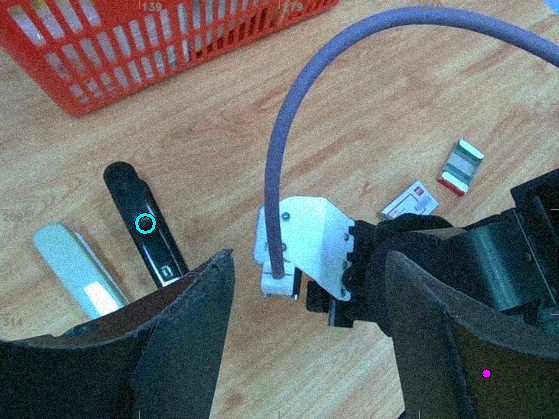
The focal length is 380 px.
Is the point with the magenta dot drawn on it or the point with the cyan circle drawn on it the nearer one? the point with the magenta dot drawn on it
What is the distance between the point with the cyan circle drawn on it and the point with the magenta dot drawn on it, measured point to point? 32.6 cm
